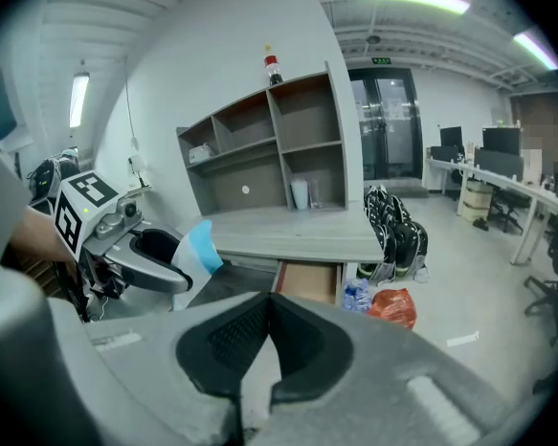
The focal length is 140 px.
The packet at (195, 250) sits 0.134 meters from the camera.
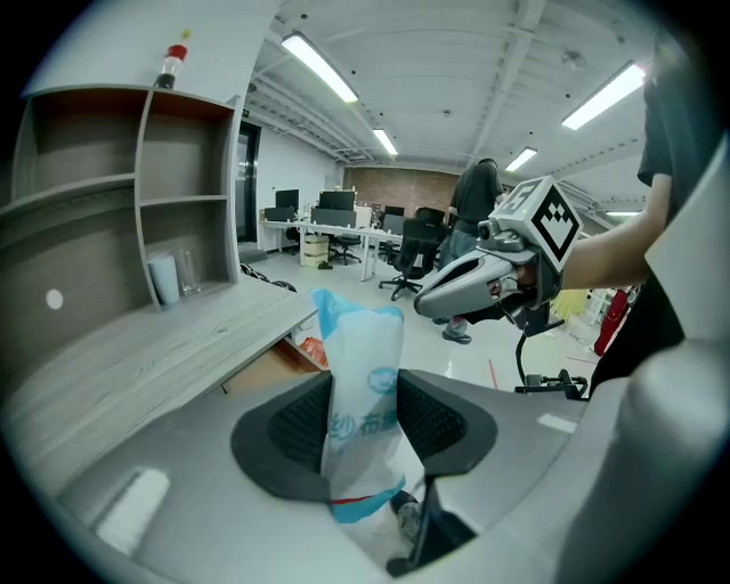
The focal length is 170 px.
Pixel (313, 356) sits 0.880 meters from the camera.
